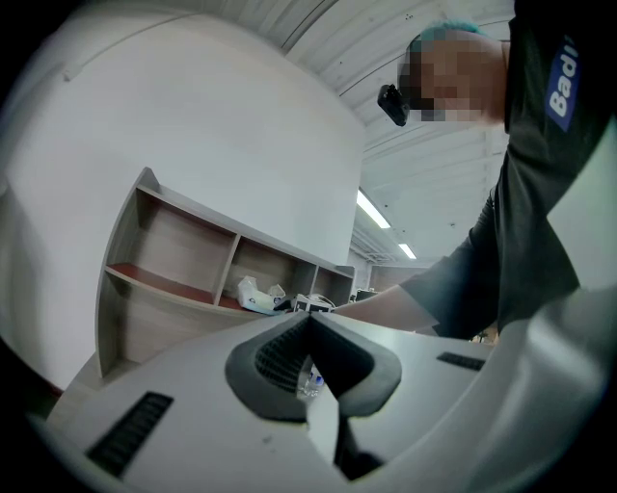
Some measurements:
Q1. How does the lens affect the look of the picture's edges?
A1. The wide fisheye lens bends straight lines and leaves the corners dark.

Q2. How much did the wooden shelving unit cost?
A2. The photo can't tell us what the shelving unit cost.

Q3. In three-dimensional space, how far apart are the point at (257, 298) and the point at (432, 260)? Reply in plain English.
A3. It comes to 6.01 m.

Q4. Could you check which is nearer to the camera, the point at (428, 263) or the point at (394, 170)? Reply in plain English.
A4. The point at (394, 170) is in front.

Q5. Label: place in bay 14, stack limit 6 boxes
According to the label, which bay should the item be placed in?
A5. It should be placed in bay 14.

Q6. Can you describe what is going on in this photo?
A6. A fisheye view looks past a dark gripper toward a wooden shelving unit with a few items in it, against a white wall. A person in a dark shirt with a blurred face leans in from the right, wearing a black device on their head. Strip lights hang from the pale ceiling behind them.

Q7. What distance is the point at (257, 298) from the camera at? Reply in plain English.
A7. The point at (257, 298) sits about 0.41 m away.

